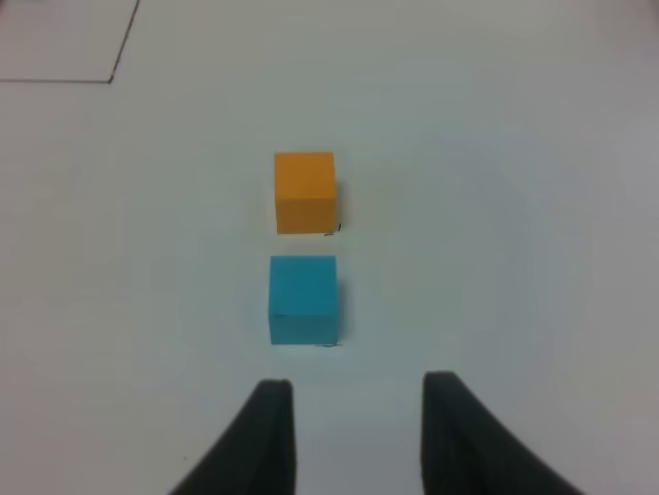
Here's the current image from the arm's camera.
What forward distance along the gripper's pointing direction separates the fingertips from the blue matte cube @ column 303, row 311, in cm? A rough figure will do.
22 cm.
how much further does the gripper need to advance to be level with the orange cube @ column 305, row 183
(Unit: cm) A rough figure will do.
30 cm.
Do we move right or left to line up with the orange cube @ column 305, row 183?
Left.
